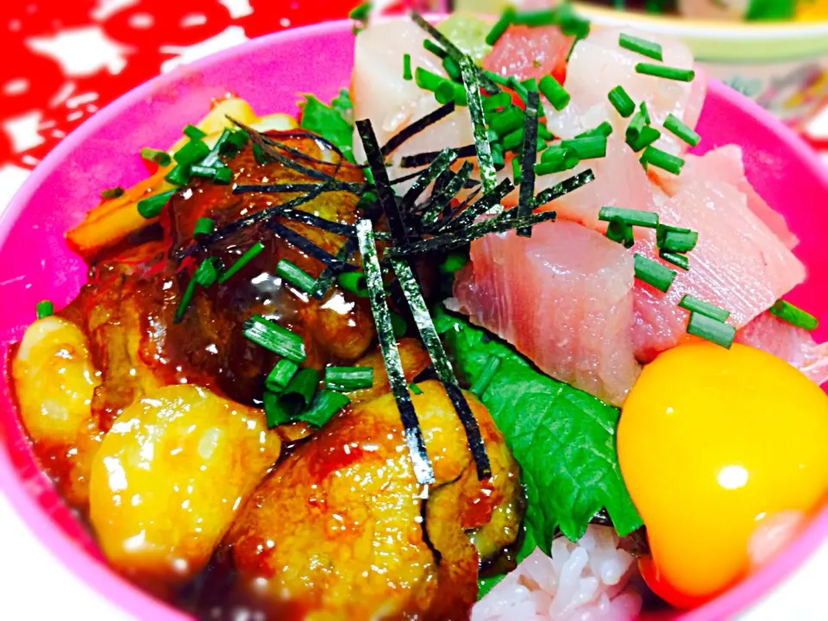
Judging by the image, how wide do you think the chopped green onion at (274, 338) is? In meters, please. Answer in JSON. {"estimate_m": 0.004}
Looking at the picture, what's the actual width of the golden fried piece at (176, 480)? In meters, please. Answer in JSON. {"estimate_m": 0.029}
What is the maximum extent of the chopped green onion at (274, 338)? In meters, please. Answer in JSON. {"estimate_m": 0.010}
